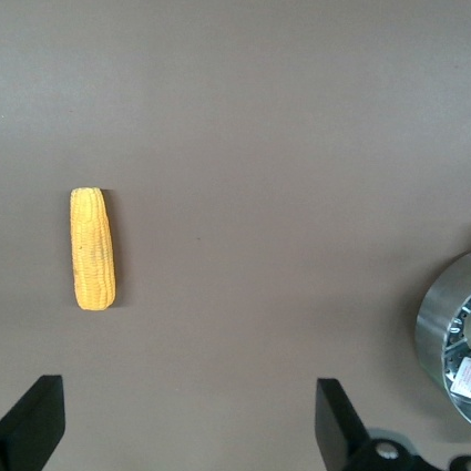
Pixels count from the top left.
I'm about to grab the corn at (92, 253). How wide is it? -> about 47 millimetres
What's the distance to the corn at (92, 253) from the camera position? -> about 524 millimetres
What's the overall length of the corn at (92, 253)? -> about 154 millimetres
